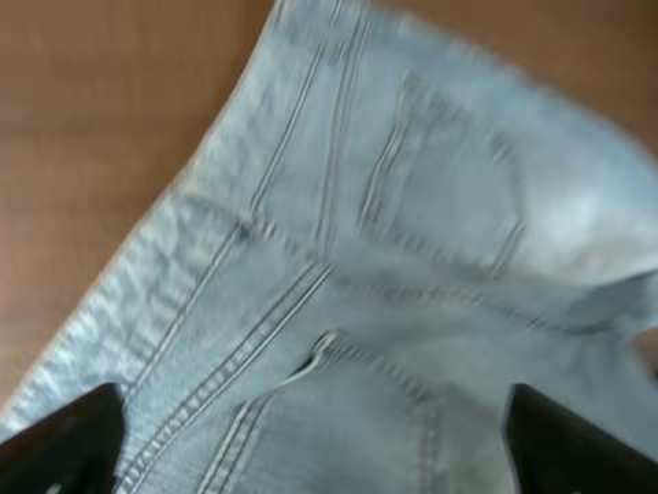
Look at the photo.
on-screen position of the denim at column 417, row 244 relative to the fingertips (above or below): above
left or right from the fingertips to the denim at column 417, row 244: right
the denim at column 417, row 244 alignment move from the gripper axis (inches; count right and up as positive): 3, -2
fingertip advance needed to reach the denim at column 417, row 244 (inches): 8
